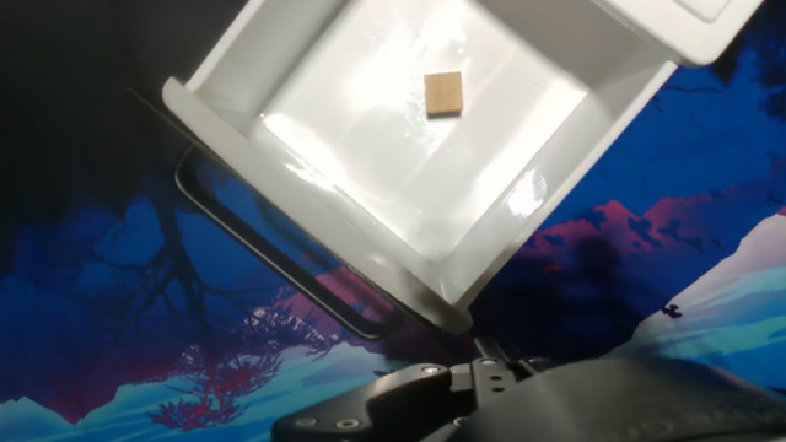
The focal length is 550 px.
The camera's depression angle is 84 deg.
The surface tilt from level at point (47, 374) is 0 deg.
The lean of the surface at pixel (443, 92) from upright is 83 deg.
